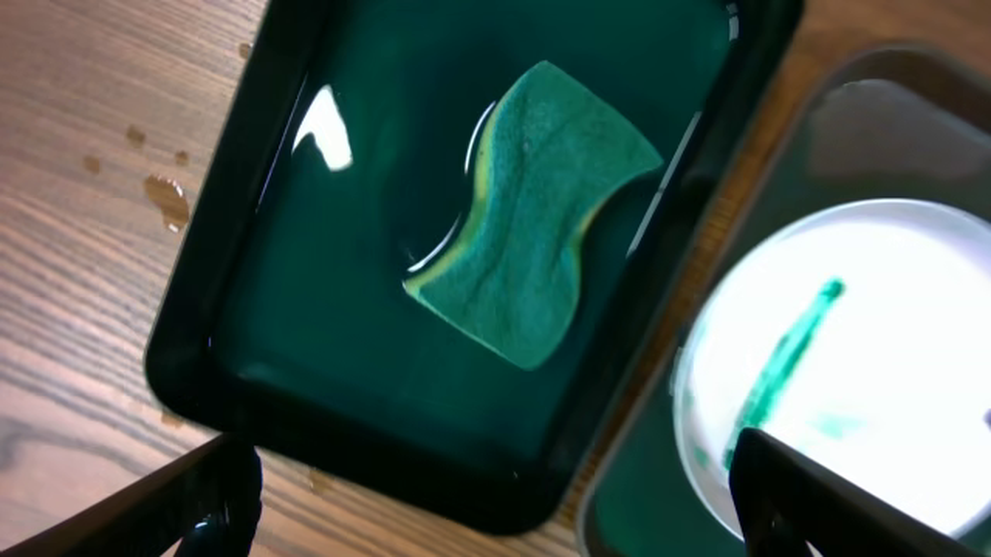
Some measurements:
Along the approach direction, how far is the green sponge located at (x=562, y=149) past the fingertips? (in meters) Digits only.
0.14
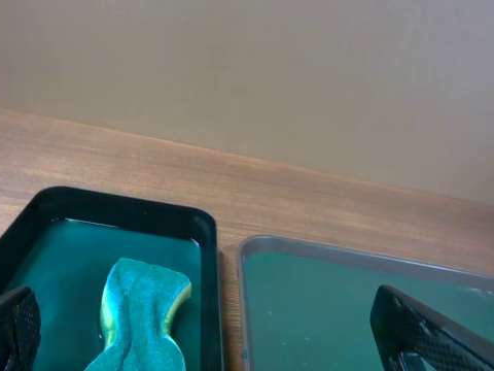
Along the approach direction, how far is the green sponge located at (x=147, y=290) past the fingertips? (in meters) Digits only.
0.13
